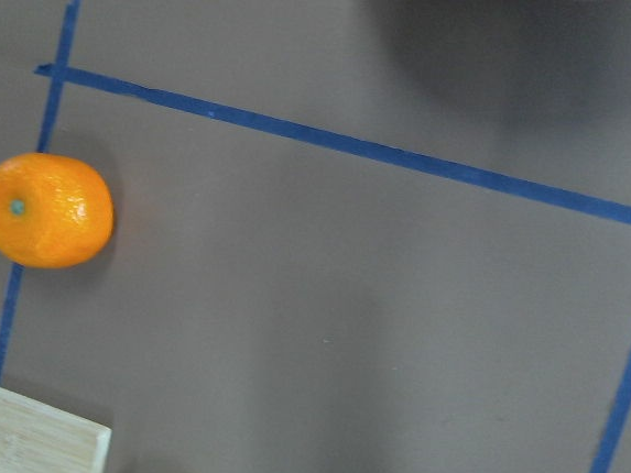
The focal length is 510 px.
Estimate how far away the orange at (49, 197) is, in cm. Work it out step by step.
Real size ≈ 6.9 cm
Opposite edges: (49, 154), (49, 267)
Size in the image = 267 − 154 = 113 px
Depth = focal length × real size ÷ size in the image = 510 × 6.9 ÷ 113 = 31.1 cm
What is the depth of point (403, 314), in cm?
32.1
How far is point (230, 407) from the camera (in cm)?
34.5
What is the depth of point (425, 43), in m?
0.307
